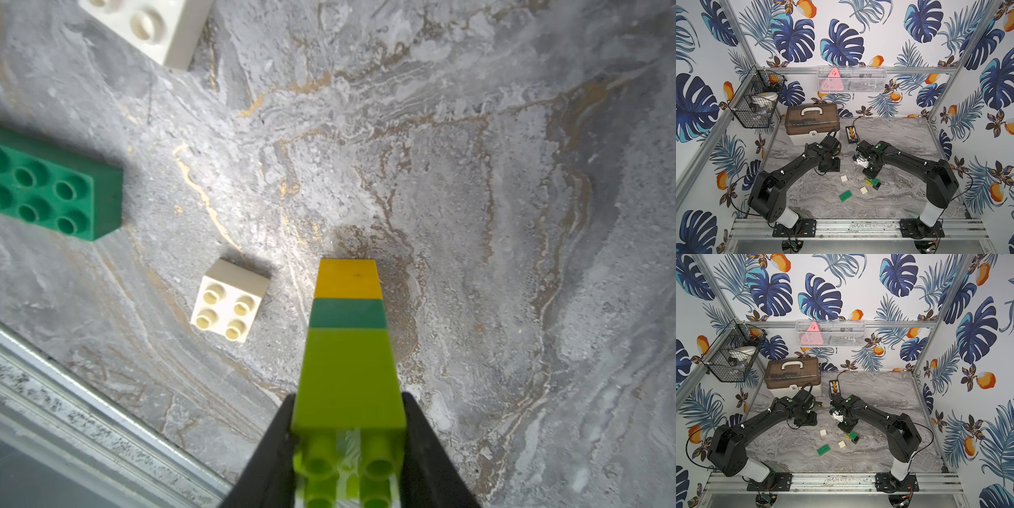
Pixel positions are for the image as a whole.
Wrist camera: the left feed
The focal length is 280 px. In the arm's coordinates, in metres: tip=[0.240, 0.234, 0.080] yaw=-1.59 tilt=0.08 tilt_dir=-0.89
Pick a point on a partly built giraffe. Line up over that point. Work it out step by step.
Partly built giraffe: pixel (349, 335)
Spot straight below the gripper: (352, 410)
Gap right in the picture ≈ 0.000 m
Gap up in the picture ≈ 0.018 m
Picture right, in the arm's axes = (cos(yaw), sin(yaw)) = (cos(-1.59), sin(-1.59)) = (-0.019, -1.000)
Picture up, in the arm's axes = (-sin(yaw), cos(yaw)) = (1.000, -0.019)
Move = gap right × picture right + gap up × picture up = 0.000 × (-0.019, -1.000) + 0.018 × (1.000, -0.019) = (0.018, 0.000) m
Goal = tip + move = (0.240, 0.234) + (0.018, 0.000) = (0.258, 0.234) m
Distance to move = √(0.018² + 0.000²) = 0.018 m
Lined up before the move (within 0.02 m)? 0.018 < 0.02, so yes
